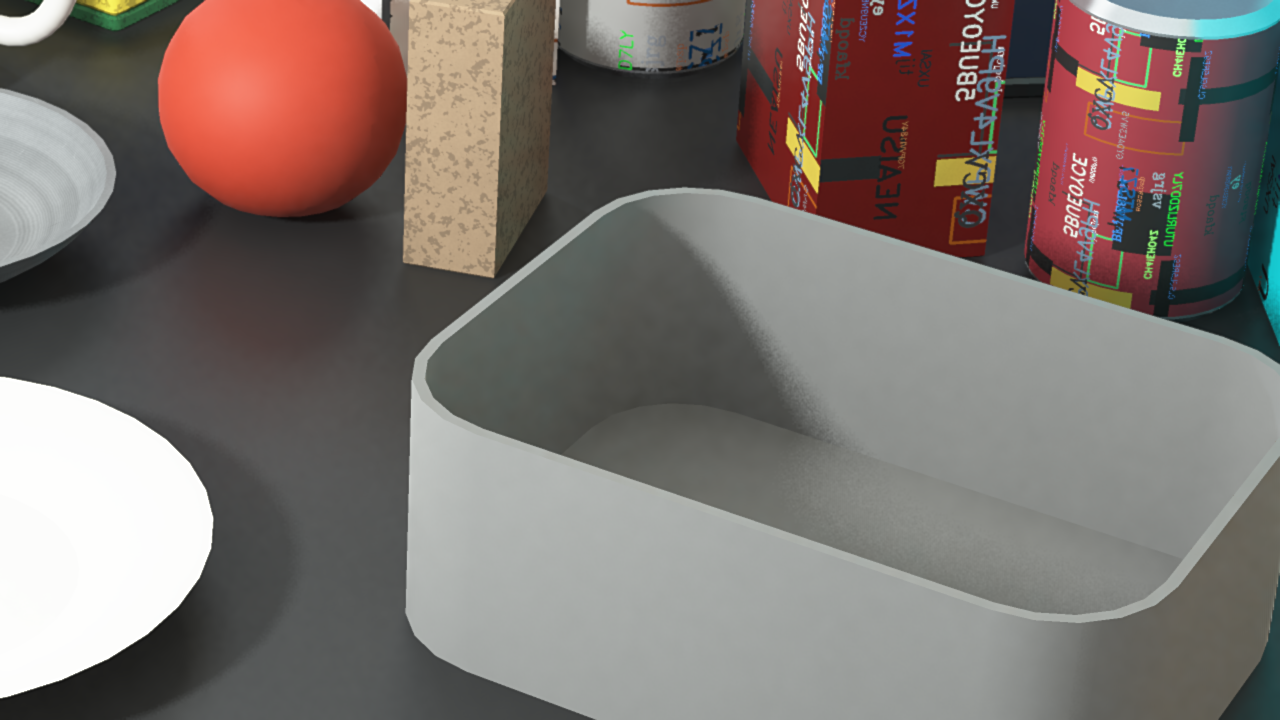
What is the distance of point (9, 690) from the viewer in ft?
3.025

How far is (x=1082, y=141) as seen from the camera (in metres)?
1.140

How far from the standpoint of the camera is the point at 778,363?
107.9cm

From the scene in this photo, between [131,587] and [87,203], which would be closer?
[131,587]

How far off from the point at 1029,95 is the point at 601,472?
1.420ft

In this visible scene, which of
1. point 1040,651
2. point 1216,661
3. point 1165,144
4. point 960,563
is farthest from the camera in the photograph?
point 1165,144

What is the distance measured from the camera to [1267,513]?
3.133 feet

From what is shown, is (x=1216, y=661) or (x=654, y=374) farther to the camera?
(x=654, y=374)

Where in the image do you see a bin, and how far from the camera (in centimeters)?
(846, 451), 107.9 centimeters

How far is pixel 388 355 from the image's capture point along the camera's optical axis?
1.120 metres

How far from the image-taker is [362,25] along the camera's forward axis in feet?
3.829

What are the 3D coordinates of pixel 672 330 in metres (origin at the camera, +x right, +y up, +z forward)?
(0.010, 0.009, 1.085)

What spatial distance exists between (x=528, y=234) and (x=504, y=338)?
18.8 cm

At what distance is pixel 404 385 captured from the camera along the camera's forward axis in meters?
1.105

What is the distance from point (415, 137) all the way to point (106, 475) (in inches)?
7.10

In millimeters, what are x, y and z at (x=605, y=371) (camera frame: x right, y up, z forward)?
(-11, -4, 1078)

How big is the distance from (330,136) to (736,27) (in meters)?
0.216

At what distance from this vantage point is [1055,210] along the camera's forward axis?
1.160m
